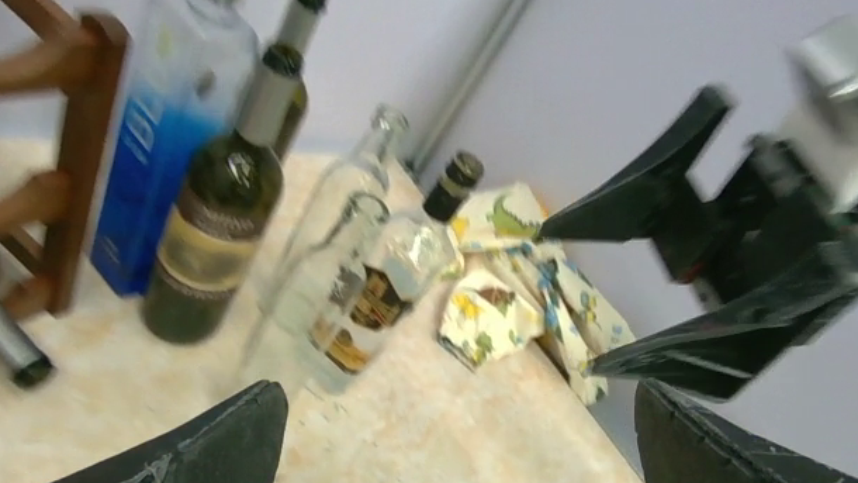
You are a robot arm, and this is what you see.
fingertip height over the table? ~38.1cm
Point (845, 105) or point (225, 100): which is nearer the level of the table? point (225, 100)
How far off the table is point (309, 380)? ~0.0cm
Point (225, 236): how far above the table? ~14.9cm
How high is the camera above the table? ~48.0cm
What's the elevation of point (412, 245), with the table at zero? ~19.8cm
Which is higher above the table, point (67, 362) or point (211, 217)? point (211, 217)
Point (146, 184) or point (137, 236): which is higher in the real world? point (146, 184)
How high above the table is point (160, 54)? ~23.9cm
